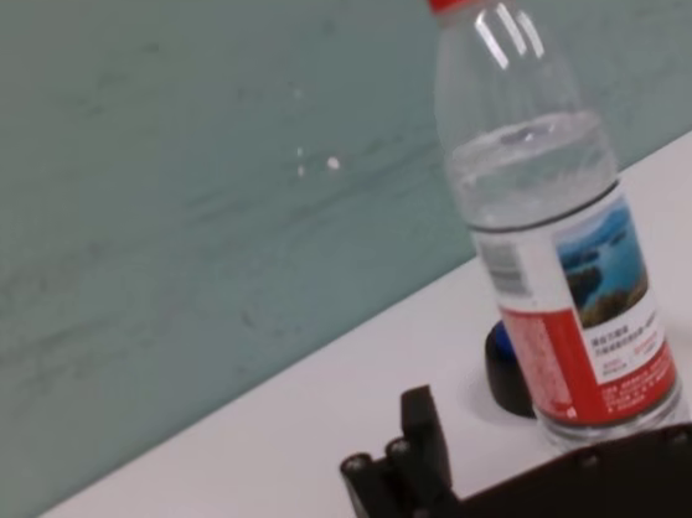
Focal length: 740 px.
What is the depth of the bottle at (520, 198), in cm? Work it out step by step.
True span: about 6.1 cm
Endpoints: (463, 219), (615, 165)
Span in the image = sqrt((615 - 463)^2 + (219 - 165)^2) = 161 px
Depth = focal length * true span / span in the image = 740 * 6.1 / 161 = 28.0 cm
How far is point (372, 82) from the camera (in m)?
0.568
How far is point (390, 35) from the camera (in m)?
0.571
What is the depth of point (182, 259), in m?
0.513
